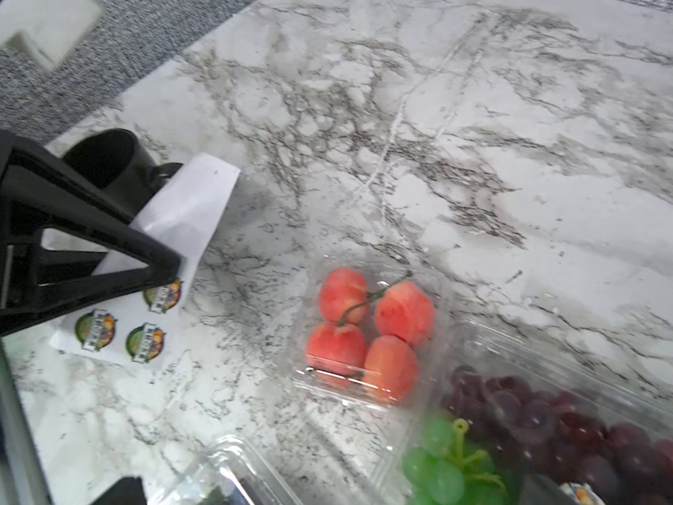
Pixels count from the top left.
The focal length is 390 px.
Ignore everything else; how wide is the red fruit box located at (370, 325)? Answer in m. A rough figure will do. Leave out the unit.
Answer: 0.12
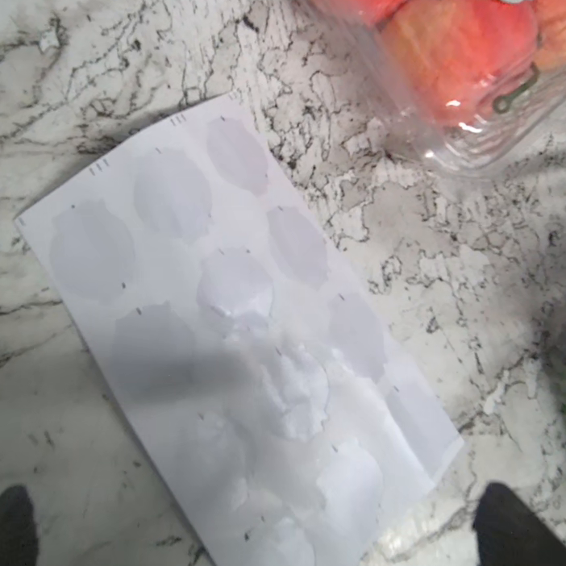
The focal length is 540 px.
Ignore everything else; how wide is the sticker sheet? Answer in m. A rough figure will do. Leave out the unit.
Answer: 0.07
